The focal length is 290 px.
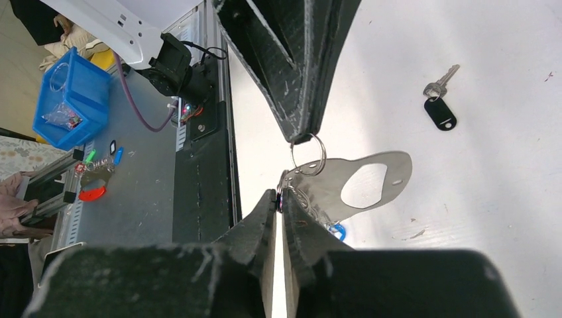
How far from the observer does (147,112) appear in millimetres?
697

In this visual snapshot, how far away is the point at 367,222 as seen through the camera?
13.74 inches

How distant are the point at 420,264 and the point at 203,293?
2.8 cm

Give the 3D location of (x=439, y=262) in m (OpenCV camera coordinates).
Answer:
(0.018, 0.011, 0.032)

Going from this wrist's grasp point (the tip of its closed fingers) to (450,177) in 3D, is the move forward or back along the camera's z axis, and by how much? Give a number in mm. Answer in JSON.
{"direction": "forward", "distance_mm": 169}

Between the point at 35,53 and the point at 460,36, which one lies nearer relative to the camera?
the point at 460,36

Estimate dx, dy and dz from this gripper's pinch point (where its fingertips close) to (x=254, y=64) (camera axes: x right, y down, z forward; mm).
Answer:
(-13, -71, 7)

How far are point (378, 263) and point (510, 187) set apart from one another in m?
0.34

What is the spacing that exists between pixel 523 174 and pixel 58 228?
0.95 meters

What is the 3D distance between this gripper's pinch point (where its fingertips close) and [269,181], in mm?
294

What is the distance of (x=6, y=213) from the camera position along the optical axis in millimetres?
804

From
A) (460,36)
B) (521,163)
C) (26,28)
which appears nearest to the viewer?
(521,163)

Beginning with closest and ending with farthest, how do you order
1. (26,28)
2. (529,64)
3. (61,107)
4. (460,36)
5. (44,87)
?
(529,64) < (460,36) < (61,107) < (44,87) < (26,28)

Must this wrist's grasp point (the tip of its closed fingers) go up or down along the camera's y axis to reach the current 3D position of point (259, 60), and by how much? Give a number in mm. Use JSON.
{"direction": "up", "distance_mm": 73}

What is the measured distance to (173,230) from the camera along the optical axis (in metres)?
0.51

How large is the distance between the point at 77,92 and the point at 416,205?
32.86 inches

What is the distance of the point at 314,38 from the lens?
0.13 m

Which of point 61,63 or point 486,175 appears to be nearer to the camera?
point 486,175

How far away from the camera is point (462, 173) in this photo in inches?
12.35

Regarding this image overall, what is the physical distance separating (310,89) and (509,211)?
0.888 ft

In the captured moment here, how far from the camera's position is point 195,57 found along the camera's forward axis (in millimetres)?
667

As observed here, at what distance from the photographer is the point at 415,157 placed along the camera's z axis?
345 millimetres

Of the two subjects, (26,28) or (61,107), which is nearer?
(61,107)

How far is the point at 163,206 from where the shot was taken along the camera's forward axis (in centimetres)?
55.0

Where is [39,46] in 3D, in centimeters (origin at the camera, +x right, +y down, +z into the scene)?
(-212.9, -101.2, 249.5)

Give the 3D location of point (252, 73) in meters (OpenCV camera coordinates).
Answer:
(-0.016, -0.048, 0.156)

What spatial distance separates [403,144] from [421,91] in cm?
7.4
